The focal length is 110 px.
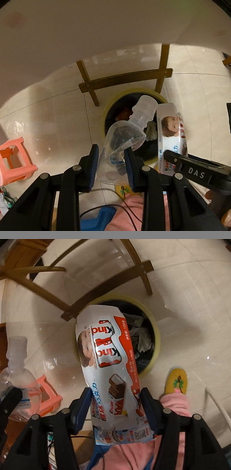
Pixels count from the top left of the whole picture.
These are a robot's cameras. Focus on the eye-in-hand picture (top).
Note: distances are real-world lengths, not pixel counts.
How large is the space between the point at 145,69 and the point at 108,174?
60.1 centimetres

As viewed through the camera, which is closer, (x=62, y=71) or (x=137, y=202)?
(x=137, y=202)

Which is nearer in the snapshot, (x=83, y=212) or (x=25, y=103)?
(x=83, y=212)

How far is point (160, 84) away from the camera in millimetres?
479

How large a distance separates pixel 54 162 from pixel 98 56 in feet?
2.321

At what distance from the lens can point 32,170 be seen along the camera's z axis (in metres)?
0.510

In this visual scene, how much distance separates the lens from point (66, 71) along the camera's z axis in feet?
1.972

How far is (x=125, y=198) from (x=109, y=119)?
430mm

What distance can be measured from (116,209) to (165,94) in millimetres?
749

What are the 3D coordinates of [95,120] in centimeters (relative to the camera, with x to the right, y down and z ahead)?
(-10.3, 2.7, 56.7)

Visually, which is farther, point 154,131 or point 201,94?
point 201,94

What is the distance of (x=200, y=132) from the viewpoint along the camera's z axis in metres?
0.523

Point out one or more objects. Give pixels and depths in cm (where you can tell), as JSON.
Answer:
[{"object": "round yellow-rimmed trash bin", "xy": [108, 110], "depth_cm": 31.3}, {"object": "crushed clear plastic bottle", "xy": [124, 133]}, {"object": "pink plastic stool", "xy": [9, 160]}, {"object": "box", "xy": [170, 135]}]

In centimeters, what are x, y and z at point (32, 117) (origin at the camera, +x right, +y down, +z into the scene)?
(-57.1, 0.7, 59.1)

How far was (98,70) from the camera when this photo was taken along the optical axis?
22.94 inches

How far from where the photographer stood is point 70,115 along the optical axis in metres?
0.577

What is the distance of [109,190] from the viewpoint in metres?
0.523

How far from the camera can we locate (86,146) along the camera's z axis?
558 mm
